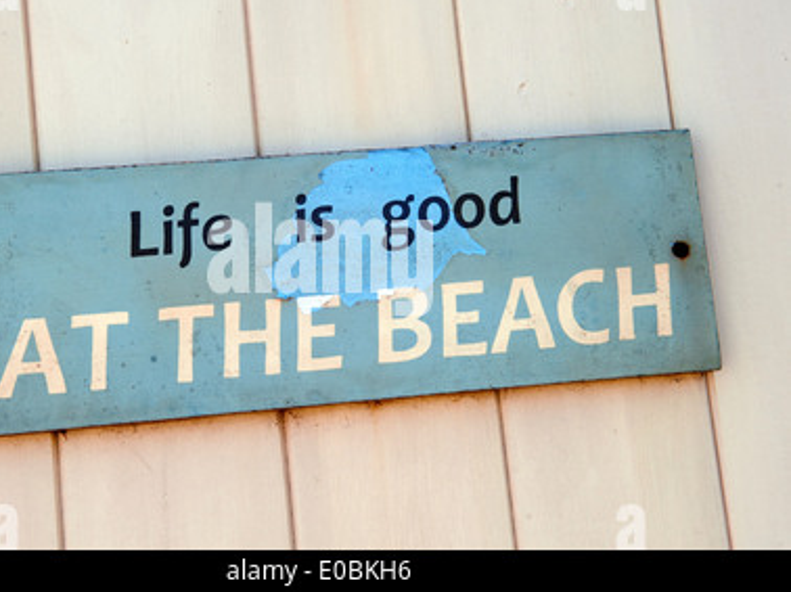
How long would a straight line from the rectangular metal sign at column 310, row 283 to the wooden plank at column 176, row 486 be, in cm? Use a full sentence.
From the rectangular metal sign at column 310, row 283 to the wooden plank at column 176, row 486 it is 11.0 centimeters.
